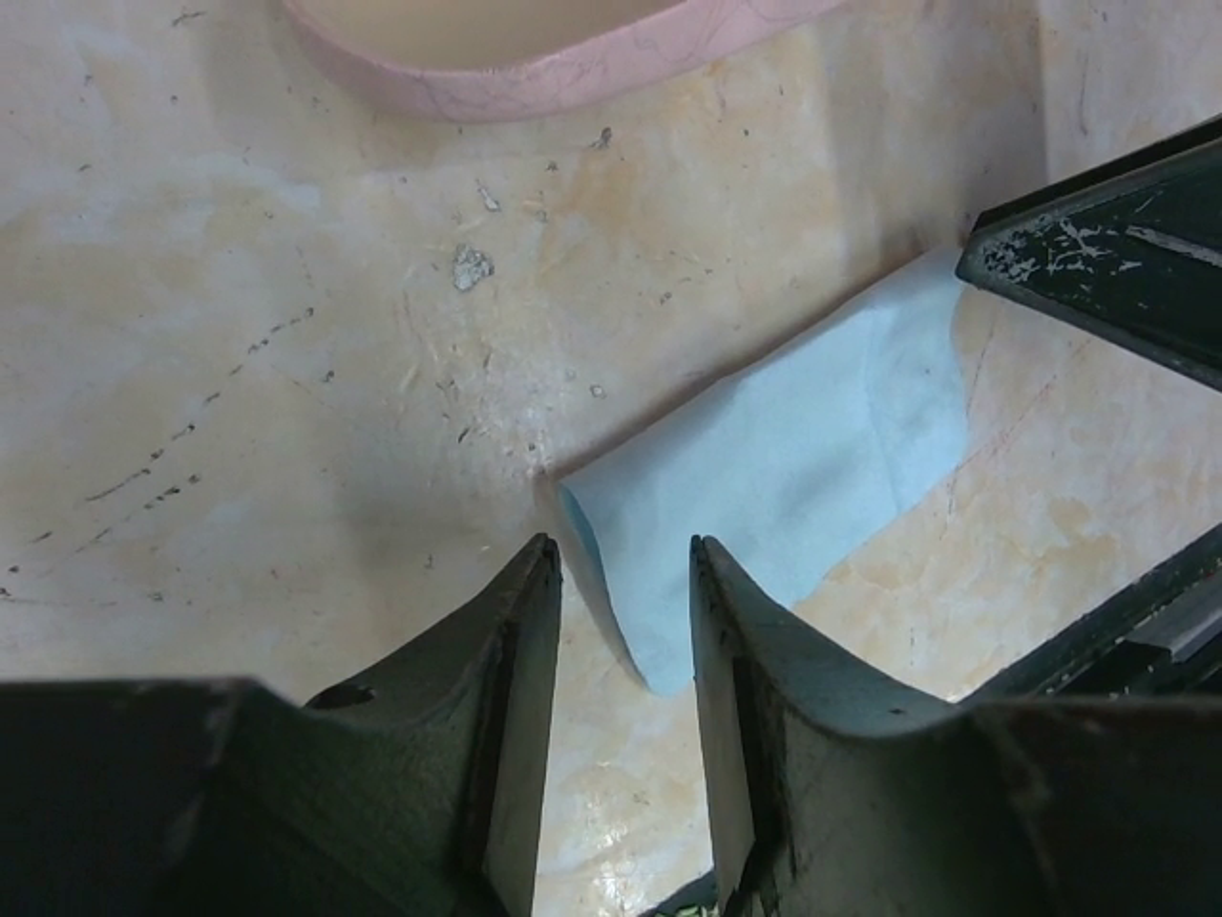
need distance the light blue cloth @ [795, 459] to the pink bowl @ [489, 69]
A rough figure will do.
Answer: The real-world distance between the light blue cloth @ [795, 459] and the pink bowl @ [489, 69] is approximately 0.13 m.
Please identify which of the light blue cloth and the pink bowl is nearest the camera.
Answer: In the depth comparison of the light blue cloth and the pink bowl, the closer one is the pink bowl.
